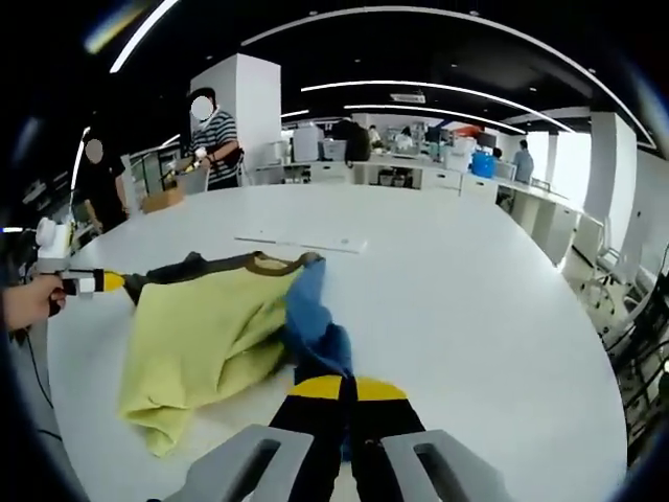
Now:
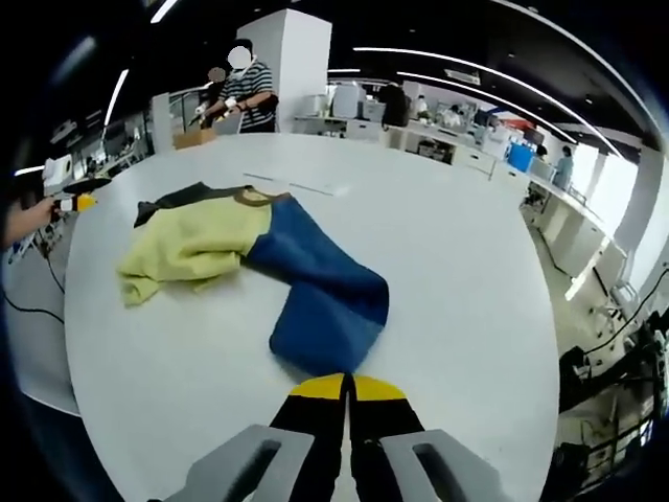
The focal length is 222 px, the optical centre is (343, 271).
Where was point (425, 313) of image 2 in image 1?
[515, 360]
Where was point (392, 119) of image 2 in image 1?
[355, 155]
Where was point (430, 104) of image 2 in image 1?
[380, 132]
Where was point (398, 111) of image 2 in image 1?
[360, 146]
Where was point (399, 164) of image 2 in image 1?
[395, 202]
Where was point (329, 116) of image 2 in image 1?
[291, 162]
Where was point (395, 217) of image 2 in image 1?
[433, 264]
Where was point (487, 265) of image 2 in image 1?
[529, 290]
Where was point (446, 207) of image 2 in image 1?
[466, 240]
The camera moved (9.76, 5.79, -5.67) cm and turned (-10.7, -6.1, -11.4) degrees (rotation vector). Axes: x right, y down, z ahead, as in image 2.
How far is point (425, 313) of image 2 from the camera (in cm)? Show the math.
In image 1: (515, 360)
Lens distortion: too large to triangulate
Depth ≈ 23.3 cm
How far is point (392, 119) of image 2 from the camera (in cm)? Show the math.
In image 1: (355, 155)
Lens distortion: too large to triangulate
Depth ≈ 184.7 cm
